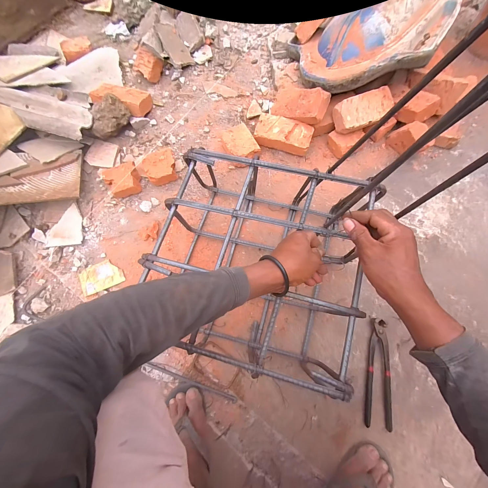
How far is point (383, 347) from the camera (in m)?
0.498
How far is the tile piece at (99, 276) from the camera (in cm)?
57.5
